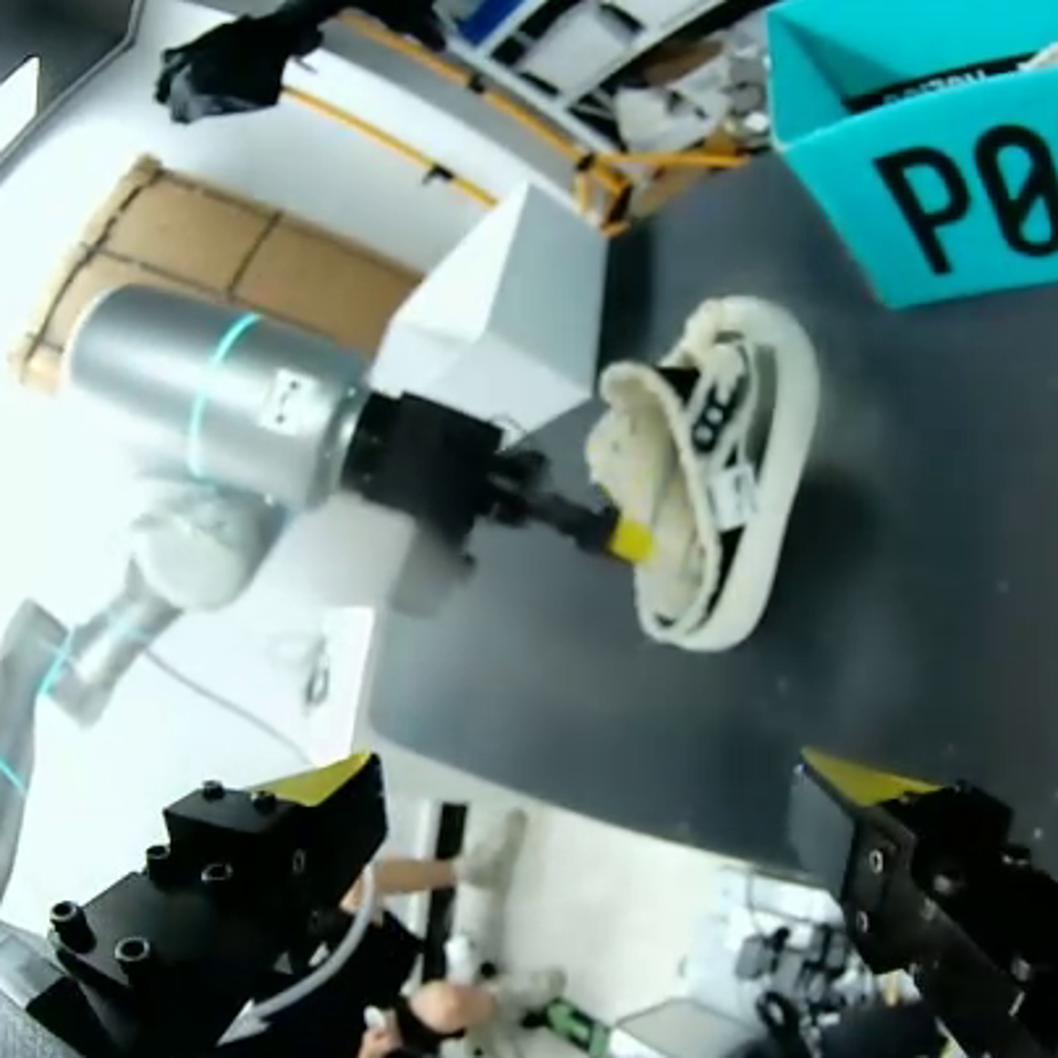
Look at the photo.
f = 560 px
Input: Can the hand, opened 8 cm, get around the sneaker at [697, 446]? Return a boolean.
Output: false
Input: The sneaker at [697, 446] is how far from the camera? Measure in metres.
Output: 0.310 m
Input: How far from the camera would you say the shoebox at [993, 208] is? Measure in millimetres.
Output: 200 mm
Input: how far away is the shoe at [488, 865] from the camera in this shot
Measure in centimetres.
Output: 147.4 cm
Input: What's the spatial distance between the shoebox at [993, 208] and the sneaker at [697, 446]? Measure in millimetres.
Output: 241 mm
